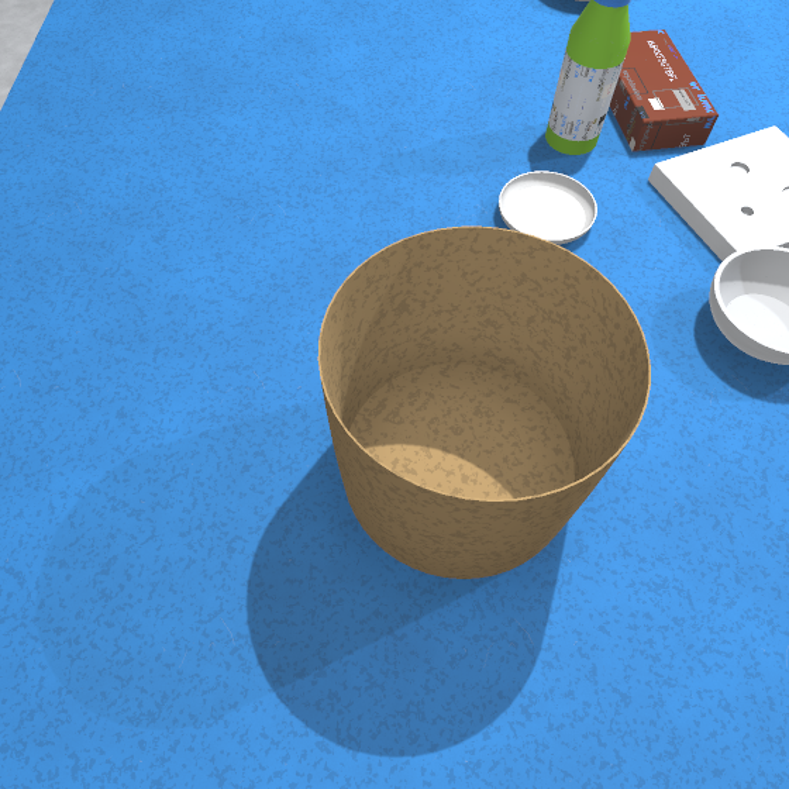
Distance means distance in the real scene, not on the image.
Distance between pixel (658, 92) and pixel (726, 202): 13.1 cm
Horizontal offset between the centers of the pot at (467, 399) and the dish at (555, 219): 24.5 cm
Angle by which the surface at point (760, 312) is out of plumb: 90 deg
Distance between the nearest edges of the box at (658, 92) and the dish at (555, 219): 8.2 cm
